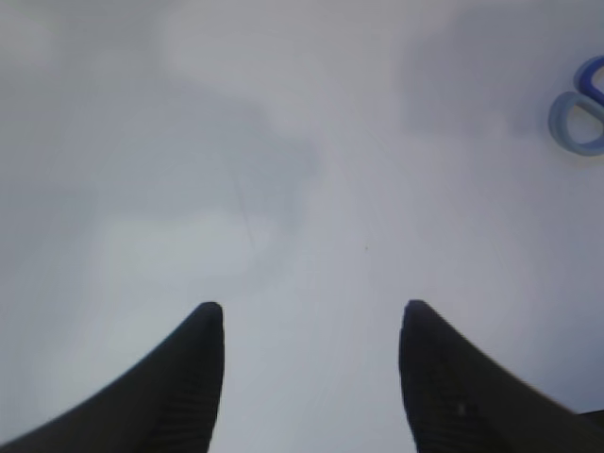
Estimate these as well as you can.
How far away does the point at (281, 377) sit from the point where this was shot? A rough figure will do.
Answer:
27 cm
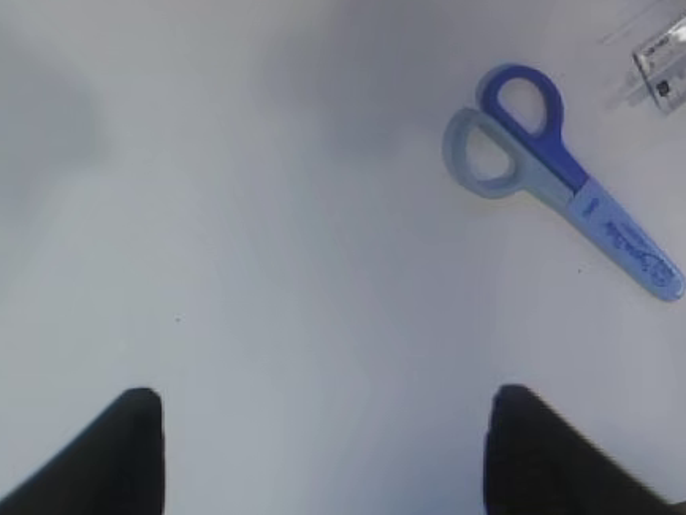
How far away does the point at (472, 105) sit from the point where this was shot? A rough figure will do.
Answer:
29 cm
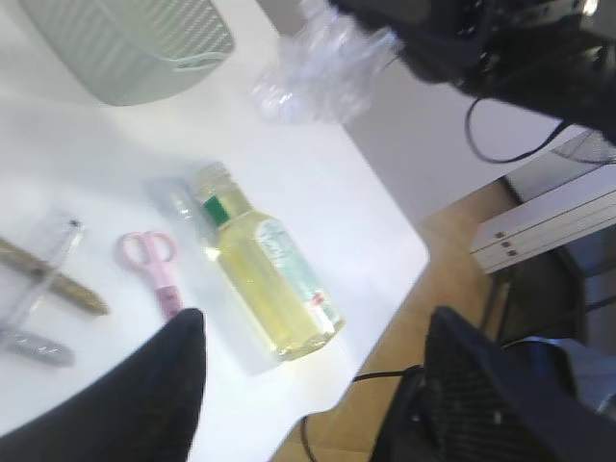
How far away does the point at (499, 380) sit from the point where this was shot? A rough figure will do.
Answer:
8 cm
